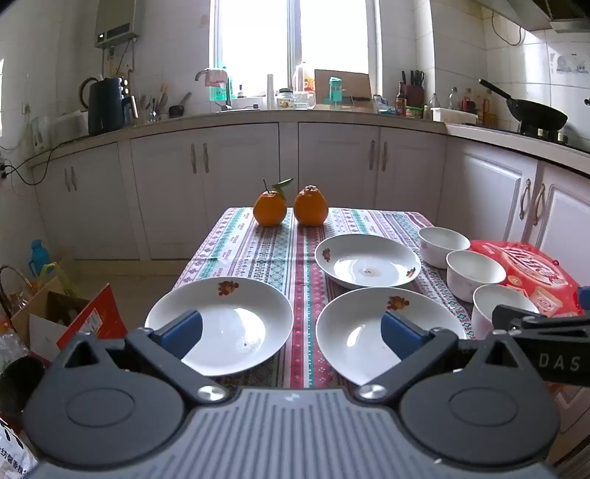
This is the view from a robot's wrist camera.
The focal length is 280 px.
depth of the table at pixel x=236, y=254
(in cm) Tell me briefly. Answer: The table at pixel x=236, y=254 appears at a camera distance of 52.3 cm.
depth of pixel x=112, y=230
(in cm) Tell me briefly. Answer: Pixel x=112, y=230 appears at a camera distance of 132.6 cm.
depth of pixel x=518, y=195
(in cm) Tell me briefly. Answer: Pixel x=518, y=195 appears at a camera distance of 71.1 cm.
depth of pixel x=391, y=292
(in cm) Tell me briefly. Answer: Pixel x=391, y=292 appears at a camera distance of 36.3 cm.
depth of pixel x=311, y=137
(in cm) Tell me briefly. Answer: Pixel x=311, y=137 appears at a camera distance of 117.2 cm.
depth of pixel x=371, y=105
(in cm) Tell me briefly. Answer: Pixel x=371, y=105 appears at a camera distance of 147.1 cm.
